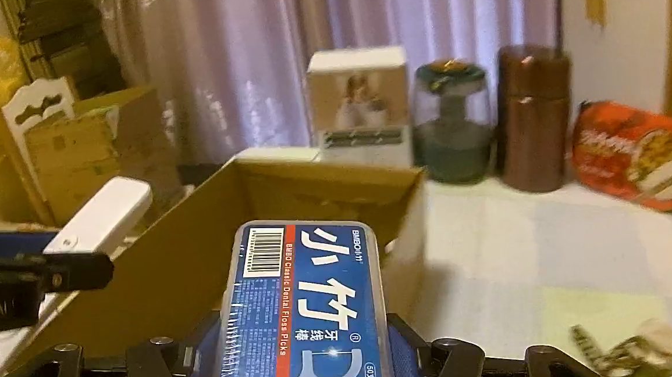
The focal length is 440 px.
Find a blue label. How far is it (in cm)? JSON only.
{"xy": [299, 336], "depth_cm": 11.6}
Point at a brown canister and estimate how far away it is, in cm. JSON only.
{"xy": [532, 74], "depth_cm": 48.7}
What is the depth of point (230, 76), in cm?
166.6
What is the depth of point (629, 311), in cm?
34.7
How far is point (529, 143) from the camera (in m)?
0.532
